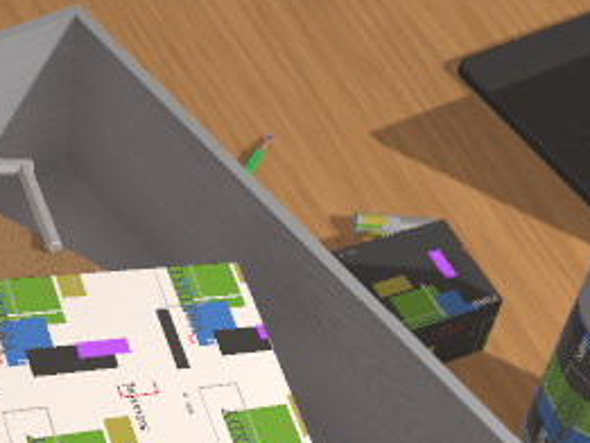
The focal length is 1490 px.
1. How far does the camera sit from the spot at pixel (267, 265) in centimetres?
78 centimetres
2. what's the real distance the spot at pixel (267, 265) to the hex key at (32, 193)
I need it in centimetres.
13 centimetres
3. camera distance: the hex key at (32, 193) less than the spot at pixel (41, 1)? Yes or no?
Yes
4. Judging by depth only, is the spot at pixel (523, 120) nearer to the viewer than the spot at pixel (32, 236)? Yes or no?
No
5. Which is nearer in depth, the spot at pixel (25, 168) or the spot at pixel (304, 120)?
The spot at pixel (25, 168)
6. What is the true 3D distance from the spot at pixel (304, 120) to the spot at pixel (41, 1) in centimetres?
20 centimetres
